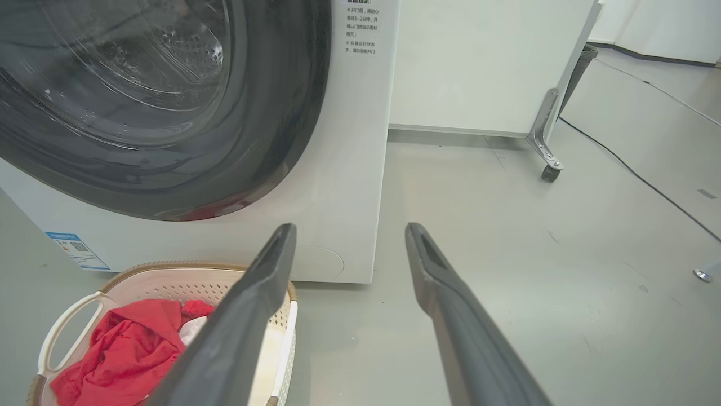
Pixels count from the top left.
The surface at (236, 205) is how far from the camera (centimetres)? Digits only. 37.7
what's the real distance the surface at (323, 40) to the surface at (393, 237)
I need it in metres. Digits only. 0.484
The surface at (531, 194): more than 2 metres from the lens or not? No.
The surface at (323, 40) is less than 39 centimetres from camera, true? Yes.
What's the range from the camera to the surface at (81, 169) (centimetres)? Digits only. 35.2
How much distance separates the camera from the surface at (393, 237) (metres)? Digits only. 0.680
